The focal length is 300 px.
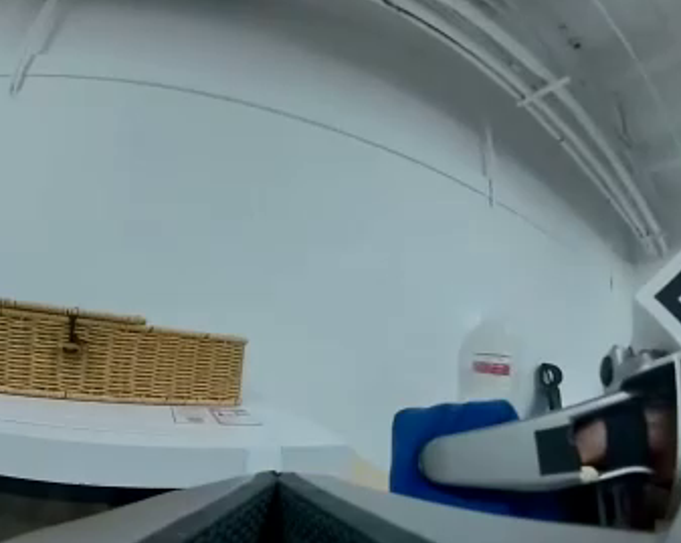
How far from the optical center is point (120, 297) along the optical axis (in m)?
0.907

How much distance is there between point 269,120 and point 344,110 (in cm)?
45.9

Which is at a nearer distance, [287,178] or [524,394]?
[287,178]

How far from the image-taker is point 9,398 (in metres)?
0.174

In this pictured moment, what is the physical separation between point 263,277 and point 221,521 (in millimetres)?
1165

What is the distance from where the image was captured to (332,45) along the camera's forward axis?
174.4 cm

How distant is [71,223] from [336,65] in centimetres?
163.9

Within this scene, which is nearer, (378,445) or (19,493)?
(19,493)

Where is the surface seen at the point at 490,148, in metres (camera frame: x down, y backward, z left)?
(-0.948, -2.281, -1.149)

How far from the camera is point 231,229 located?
46.15 inches

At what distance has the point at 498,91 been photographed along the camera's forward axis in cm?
248.3

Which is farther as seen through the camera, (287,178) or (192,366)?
(287,178)

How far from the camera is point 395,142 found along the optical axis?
1.760 meters

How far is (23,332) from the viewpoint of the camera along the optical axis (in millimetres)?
204

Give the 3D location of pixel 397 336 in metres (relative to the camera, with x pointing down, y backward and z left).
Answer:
(0.302, -1.449, -0.275)

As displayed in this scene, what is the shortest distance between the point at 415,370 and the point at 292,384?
2.120 ft

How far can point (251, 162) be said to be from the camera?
1291 mm

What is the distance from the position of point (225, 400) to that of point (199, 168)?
3.635 ft

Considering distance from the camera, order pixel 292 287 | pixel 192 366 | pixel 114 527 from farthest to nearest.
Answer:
pixel 292 287 > pixel 192 366 > pixel 114 527

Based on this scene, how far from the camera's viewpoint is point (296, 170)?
1.388 m

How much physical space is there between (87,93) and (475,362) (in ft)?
7.495

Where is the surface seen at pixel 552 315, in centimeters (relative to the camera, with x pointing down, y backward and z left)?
(29.8, -227.8, -170.2)

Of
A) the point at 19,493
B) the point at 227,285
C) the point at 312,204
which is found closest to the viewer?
the point at 19,493
